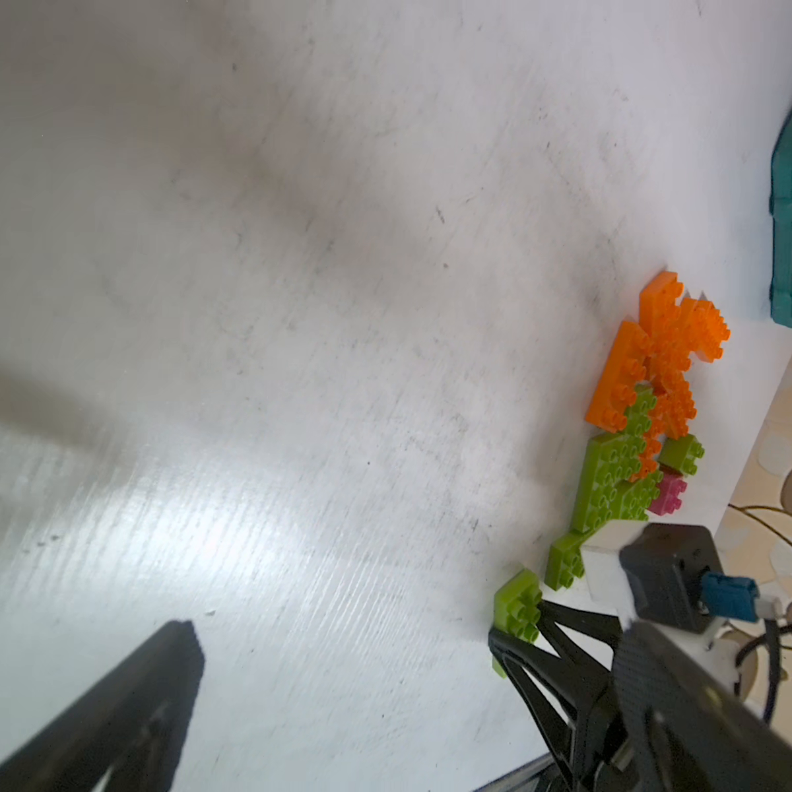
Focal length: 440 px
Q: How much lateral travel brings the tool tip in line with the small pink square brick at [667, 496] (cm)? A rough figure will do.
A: 22 centimetres to the right
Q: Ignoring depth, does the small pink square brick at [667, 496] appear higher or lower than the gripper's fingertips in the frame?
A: higher
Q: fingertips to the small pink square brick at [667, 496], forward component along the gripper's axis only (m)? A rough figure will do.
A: 0.24 metres
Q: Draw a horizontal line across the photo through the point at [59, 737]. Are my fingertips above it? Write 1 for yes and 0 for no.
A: 1
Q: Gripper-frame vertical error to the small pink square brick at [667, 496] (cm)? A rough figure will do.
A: 16 centimetres down
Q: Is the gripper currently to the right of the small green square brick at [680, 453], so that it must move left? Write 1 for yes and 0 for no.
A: 0
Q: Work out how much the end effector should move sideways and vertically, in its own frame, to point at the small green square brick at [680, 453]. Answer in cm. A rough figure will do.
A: 24 centimetres to the right, 13 centimetres down
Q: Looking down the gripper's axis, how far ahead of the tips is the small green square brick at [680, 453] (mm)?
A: 260 millimetres
